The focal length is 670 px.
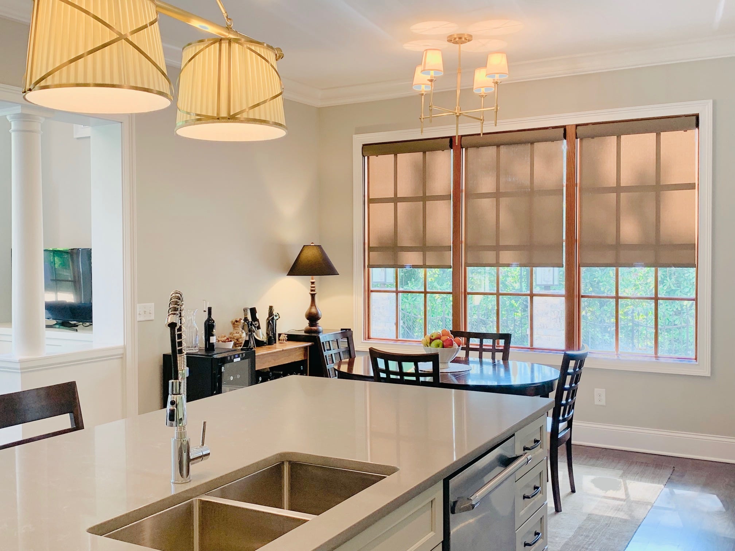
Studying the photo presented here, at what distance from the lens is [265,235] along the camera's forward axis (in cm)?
549

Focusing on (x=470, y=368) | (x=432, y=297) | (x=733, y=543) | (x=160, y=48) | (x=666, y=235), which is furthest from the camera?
(x=432, y=297)

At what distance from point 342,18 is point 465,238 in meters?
2.08

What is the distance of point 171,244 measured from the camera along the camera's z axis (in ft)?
15.1

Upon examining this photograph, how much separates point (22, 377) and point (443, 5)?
314cm

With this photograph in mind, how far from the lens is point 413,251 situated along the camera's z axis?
5.70m

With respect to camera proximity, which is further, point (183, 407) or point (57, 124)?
point (57, 124)

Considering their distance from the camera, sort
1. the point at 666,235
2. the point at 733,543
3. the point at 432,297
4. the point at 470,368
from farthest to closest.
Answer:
the point at 432,297 → the point at 666,235 → the point at 470,368 → the point at 733,543

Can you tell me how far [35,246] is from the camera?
3.93 m

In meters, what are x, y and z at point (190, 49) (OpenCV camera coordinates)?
(-0.44, -0.56, 1.68)

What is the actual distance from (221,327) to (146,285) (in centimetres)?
80

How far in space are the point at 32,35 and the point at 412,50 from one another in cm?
373

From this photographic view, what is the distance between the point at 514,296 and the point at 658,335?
3.54ft

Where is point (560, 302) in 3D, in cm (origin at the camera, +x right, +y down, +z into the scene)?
(148, 21, 515)

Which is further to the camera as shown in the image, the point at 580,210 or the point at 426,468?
the point at 580,210

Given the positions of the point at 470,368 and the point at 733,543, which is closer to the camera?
the point at 733,543

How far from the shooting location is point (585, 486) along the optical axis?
412 centimetres

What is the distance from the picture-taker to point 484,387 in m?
3.50

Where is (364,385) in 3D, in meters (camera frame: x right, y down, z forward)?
(-0.01, 0.44, 2.66)

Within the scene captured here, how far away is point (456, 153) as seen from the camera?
546cm

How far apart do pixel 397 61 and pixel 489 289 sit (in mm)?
1914

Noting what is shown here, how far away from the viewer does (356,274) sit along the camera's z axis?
593 centimetres

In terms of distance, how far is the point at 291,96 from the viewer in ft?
18.6
